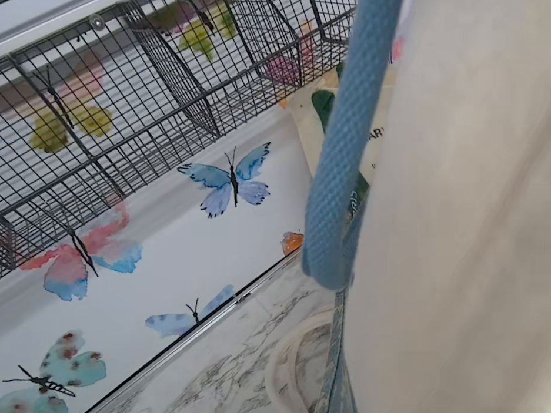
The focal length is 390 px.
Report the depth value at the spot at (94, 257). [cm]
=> 59.2 cm.
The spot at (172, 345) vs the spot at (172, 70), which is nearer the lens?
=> The spot at (172, 70).
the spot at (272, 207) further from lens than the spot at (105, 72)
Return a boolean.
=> True
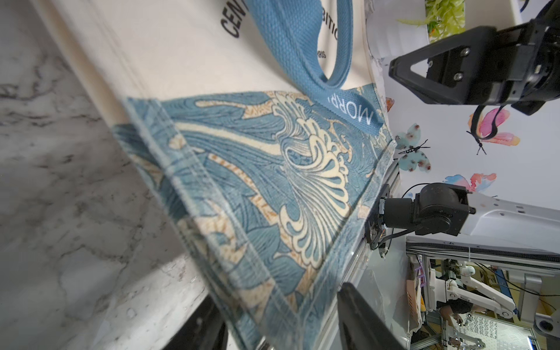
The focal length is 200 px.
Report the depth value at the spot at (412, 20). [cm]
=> 39.2 cm.
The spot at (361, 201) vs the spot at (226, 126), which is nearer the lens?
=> The spot at (226, 126).
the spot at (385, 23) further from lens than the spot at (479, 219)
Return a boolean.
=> True
